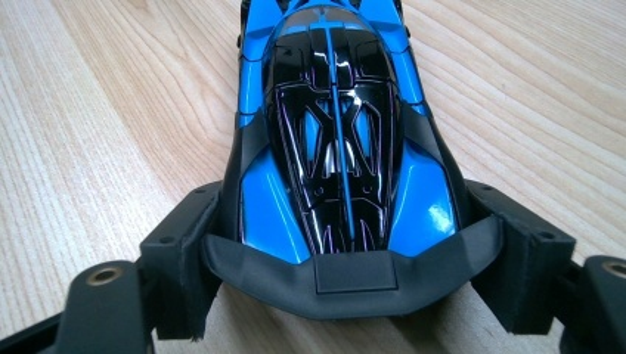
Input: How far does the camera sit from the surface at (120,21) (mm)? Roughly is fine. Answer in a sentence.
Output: The distance from the camera to the surface at (120,21) comes out to 171 millimetres.
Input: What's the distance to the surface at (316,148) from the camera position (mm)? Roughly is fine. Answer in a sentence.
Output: The estimated depth of the surface at (316,148) from the camera is 75 millimetres.
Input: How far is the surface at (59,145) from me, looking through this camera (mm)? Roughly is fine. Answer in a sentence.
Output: The surface at (59,145) lies at roughly 131 millimetres from the camera.
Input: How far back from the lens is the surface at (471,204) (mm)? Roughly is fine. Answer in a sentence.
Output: The camera sees the surface at (471,204) at a depth of 78 millimetres.
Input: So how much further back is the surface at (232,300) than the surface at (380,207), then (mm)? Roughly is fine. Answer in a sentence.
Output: Taking the surface at (380,207) as the reference, the surface at (232,300) is farther away by 27 millimetres.
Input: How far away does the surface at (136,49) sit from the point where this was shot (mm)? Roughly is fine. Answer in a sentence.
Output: The range from the camera to the surface at (136,49) is 160 millimetres.
